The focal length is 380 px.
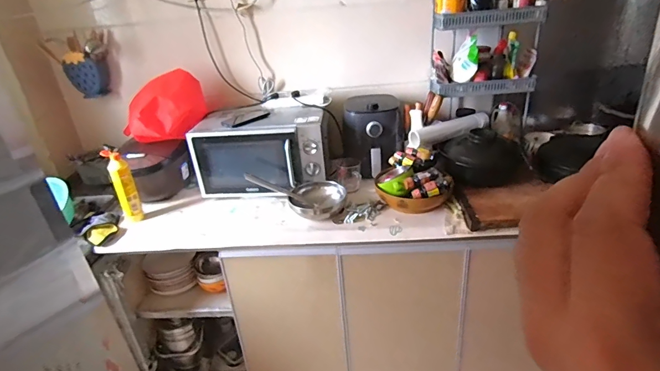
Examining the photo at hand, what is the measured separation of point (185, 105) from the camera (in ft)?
4.391

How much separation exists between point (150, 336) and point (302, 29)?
1.248m

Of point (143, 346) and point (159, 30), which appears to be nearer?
point (143, 346)

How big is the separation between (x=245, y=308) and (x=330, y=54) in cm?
98.9

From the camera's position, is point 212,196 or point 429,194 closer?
point 429,194

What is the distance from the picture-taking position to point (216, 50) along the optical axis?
144.7cm

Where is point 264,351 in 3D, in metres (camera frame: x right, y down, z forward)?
(-0.226, 0.574, 1.327)

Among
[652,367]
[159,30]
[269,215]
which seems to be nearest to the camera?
[652,367]

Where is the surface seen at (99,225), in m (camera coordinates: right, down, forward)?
(-0.718, 0.125, 1.202)

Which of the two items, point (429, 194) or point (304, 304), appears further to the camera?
point (304, 304)

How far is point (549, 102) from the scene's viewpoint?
1.509 m

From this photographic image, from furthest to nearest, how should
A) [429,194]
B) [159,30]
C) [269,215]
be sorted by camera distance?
[159,30] > [269,215] > [429,194]

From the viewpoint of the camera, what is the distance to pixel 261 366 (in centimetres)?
133.5

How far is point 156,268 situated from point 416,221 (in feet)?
2.999

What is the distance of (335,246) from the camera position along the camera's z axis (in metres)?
1.129

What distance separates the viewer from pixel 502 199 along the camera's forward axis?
110.3 centimetres

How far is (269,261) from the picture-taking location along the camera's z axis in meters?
1.316

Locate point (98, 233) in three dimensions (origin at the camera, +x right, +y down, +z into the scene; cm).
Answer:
(-70.7, 14.8, 117.7)

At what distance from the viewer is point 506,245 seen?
1.105 m

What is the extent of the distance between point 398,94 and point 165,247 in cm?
95.1

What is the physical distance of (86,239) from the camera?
116.1 centimetres

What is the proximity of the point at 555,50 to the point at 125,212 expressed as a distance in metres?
1.610

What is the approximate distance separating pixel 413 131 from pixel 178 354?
3.770 feet
